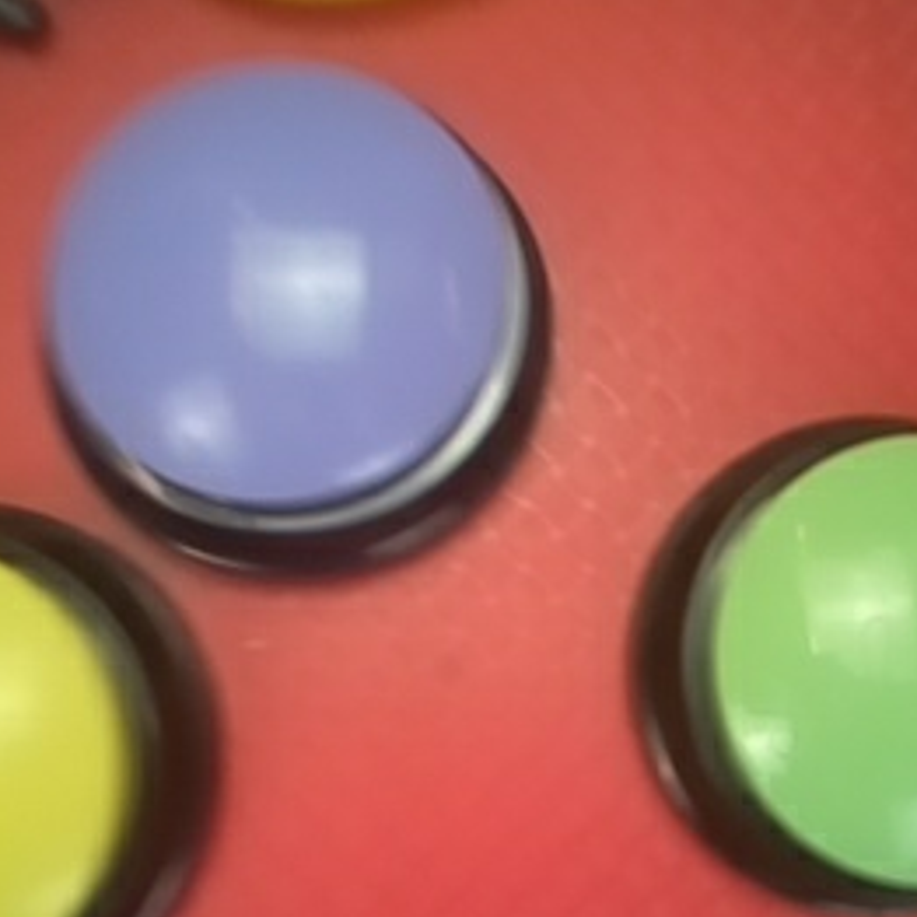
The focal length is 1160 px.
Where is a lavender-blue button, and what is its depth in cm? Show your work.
Pixel: (295, 278)
Opposite edges: (50, 316), (544, 316)
Apparent size = 544 - 50 = 494 px
Physical size: about 7.8 cm
Depth = focal length * physical size / apparent size = 1160 * 7.8 / 494 = 18.3 cm
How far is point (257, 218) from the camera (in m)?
0.177
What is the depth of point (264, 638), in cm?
20.2
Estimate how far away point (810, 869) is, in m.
0.180
